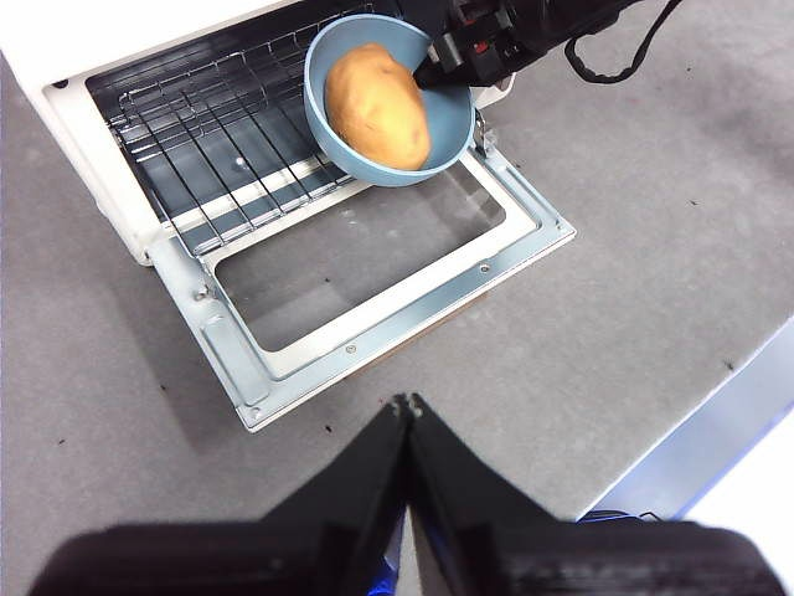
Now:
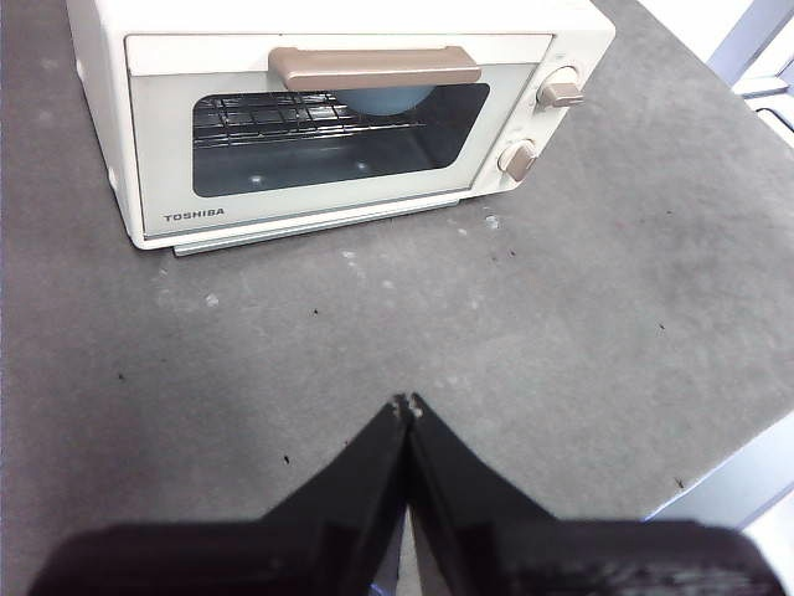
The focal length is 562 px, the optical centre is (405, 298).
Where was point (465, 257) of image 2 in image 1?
[468, 184]
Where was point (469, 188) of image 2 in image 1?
hidden
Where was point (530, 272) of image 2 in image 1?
[539, 181]
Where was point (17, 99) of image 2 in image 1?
[5, 145]
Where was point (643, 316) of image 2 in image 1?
[670, 196]
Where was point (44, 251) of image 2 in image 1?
[67, 287]
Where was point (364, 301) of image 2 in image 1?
[372, 258]
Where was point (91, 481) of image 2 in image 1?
[161, 485]
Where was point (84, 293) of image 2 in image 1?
[113, 318]
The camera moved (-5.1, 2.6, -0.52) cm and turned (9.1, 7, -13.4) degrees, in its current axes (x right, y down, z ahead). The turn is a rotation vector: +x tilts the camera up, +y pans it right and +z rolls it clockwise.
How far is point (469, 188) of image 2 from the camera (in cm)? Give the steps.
Same point in image 1: hidden, so can't triangulate
Depth ≈ 54.7 cm
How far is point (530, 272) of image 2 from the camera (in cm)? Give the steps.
Same point in image 1: (539, 181)
Lens distortion: small
With the camera's turn undone = (539, 181) rotated by (-9.1, -7, 13.4) degrees = (479, 298)
Parallax in x = 479 - 530 = -51 px
Pixels from centre = 479 - 405 = 74 px
Depth = (focal length × move right - pixels from centre × move ahead) / parallax = (562 × (-5.1) - 74 × (-0.52)) / (-51) = (-2866.2 - (-38.48)) / (-51) = -2827.72 / (-51) = 55.4 cm
